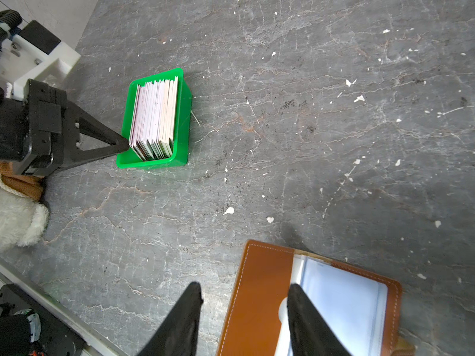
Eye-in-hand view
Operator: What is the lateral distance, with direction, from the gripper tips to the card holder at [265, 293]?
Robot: right: 21 millimeters
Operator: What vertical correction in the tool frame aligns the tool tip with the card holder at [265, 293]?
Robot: down: 90 millimeters
